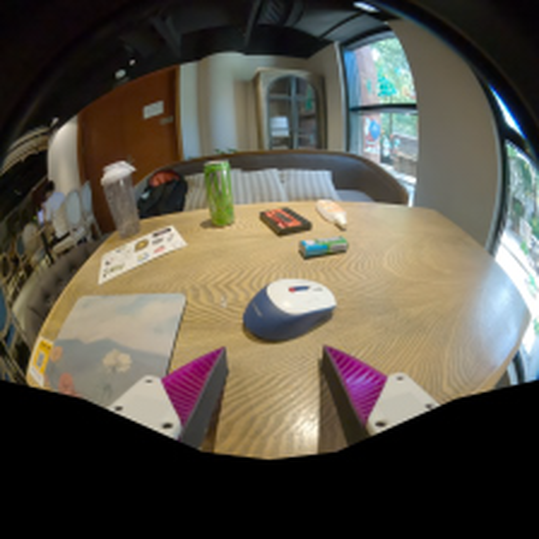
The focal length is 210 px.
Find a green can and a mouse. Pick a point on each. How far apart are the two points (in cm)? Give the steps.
Green can: pixel (217, 179), depth ≈ 41.3 cm
Mouse: pixel (285, 309), depth ≈ 21.8 cm
Difference in the image plane ≈ 26.7 cm
Depth difference = 41.3 - 21.8 = 19.5 cm
Distance = sqrt(difference in the image plane^2 + depth difference^2) = sqrt(26.7^2 + 19.5^2) = 33.1 cm
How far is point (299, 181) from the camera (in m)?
1.232
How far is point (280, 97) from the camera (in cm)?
189.3
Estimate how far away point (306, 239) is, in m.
0.409
